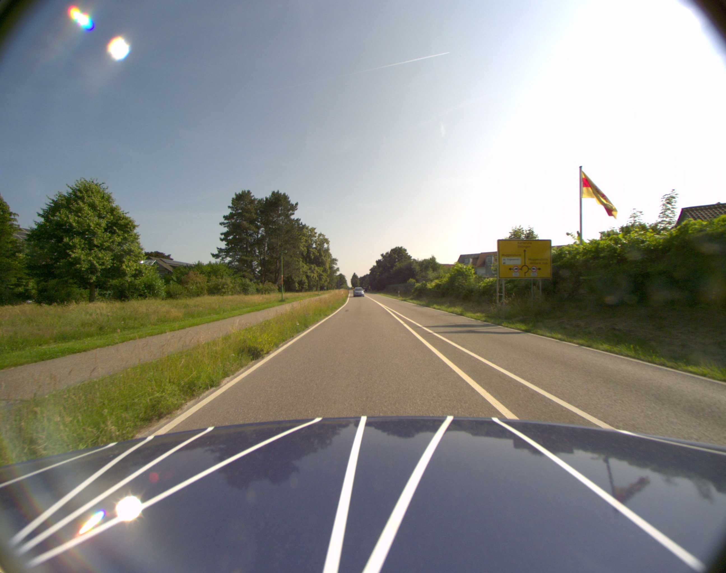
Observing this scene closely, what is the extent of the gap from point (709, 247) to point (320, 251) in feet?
228

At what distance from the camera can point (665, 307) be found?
7.99 meters

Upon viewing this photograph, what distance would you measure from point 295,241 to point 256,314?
112 ft

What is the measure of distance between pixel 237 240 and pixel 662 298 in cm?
4749

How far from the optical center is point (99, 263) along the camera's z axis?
14.2m

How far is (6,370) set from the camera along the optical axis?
4914 millimetres

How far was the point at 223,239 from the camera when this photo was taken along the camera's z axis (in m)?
42.6

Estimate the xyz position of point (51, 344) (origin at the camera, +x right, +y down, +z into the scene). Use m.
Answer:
(-7.92, 1.40, 6.45)

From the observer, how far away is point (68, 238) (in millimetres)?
13581

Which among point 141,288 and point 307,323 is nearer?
point 307,323

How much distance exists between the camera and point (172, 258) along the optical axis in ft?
256

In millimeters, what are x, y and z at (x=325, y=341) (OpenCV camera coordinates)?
(-1236, 1631, 8044)

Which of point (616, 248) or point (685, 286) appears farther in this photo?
point (616, 248)

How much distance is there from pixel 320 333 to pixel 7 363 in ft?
23.5

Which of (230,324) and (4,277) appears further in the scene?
(4,277)

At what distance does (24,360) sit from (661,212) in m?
22.6

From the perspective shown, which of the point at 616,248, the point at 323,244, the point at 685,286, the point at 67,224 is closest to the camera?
the point at 685,286

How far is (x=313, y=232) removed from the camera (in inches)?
2798

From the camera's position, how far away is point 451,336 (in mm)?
8526

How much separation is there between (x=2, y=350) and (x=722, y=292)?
681 inches

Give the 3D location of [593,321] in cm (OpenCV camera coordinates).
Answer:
(815, 115, 907)

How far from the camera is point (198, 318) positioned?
12.3 m

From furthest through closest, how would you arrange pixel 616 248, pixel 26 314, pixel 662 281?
1. pixel 26 314
2. pixel 616 248
3. pixel 662 281
